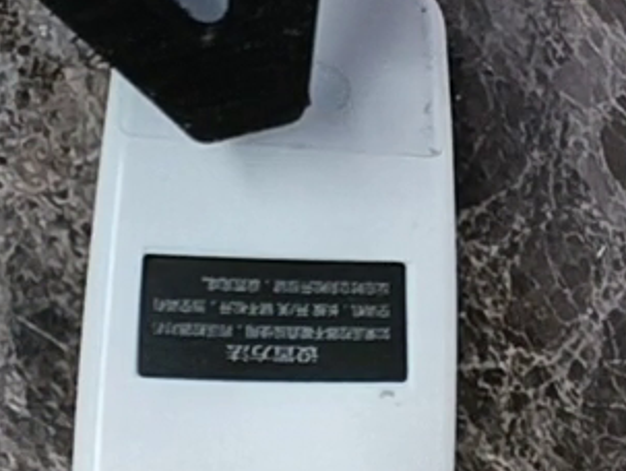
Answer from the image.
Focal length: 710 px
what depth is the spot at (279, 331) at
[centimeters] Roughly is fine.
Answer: approx. 10 cm
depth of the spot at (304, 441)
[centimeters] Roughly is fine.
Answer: approx. 9 cm
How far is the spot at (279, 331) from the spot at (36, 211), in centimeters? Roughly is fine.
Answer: approx. 5 cm
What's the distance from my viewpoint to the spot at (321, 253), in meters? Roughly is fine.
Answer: approx. 0.10 m
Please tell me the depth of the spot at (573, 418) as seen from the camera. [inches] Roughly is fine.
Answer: approx. 5 in
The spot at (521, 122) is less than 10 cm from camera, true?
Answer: no
